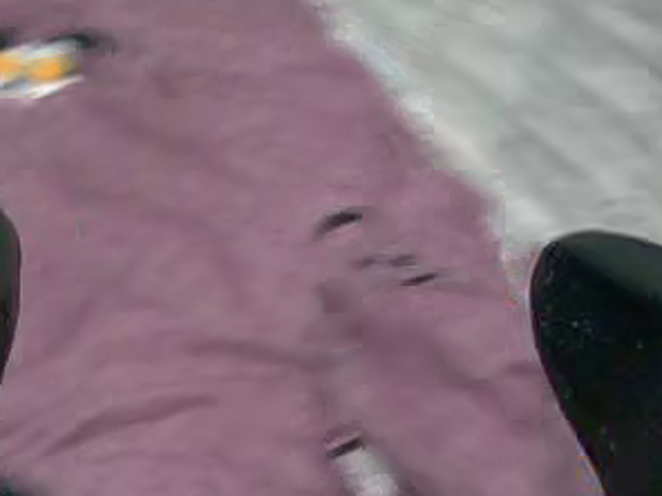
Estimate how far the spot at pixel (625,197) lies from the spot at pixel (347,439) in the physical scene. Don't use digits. three hundred three millimetres
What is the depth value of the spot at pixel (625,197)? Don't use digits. six hundred thirty-two millimetres
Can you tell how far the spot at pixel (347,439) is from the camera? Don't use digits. four hundred twenty-seven millimetres
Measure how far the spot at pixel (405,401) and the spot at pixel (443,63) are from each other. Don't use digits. three hundred ninety-four millimetres
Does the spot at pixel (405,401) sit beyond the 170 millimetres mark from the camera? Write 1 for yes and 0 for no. 1
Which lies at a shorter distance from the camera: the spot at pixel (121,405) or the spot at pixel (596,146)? the spot at pixel (121,405)
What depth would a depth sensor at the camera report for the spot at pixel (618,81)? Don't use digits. seven hundred thirty-six millimetres
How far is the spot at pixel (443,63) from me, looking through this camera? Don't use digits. seven hundred fifty-five millimetres
